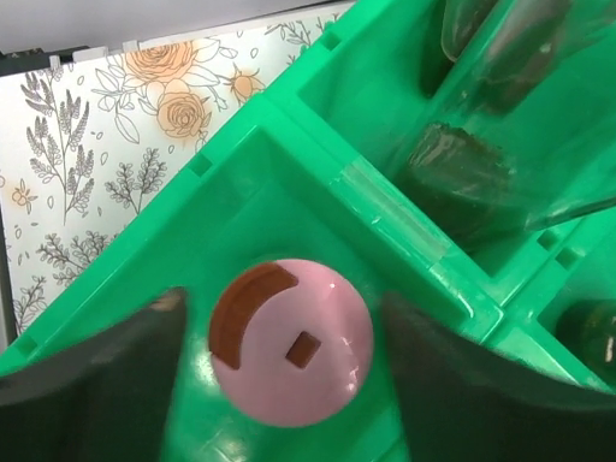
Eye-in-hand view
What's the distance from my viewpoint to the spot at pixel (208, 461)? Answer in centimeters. 22.6 cm
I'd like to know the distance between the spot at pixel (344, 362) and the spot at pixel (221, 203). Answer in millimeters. 102 mm
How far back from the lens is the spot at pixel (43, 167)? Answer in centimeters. 25.0 cm
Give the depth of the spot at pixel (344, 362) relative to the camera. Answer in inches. 5.0 in
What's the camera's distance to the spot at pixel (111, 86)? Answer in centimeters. 25.9 cm
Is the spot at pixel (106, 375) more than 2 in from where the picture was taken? Yes
